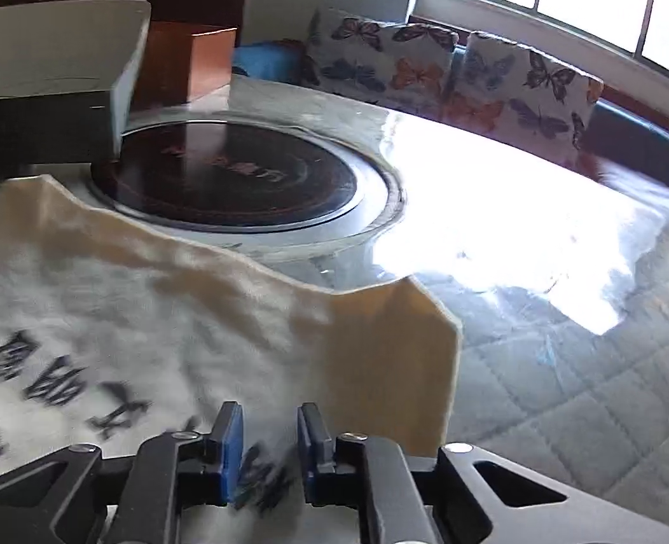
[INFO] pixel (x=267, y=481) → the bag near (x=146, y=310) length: 3.8 inches
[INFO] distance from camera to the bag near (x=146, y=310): 7.8 inches
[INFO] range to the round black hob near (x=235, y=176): 14.4 inches
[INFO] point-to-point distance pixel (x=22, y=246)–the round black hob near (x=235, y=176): 7.4 inches
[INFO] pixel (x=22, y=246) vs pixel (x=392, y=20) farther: pixel (x=392, y=20)
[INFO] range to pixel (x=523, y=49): 67.2 inches
